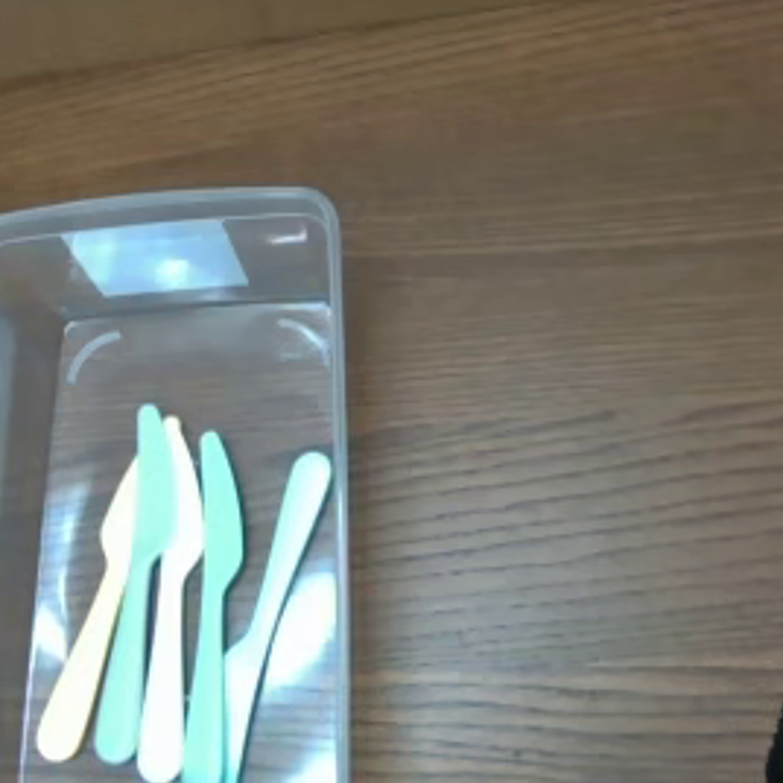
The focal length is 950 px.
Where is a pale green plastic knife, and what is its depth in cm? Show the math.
Location: (121, 705)
Edges: (115, 764), (163, 420)
Apparent size = sqrt((163 - 115)**2 + (764 - 420)**2) = 347 px
Physical size ~ 16.8 cm
Depth = focal length * physical size / apparent size = 950 * 16.8 / 347 = 46.0 cm
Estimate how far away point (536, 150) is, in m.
0.533
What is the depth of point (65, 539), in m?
0.493
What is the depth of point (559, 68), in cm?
55.1
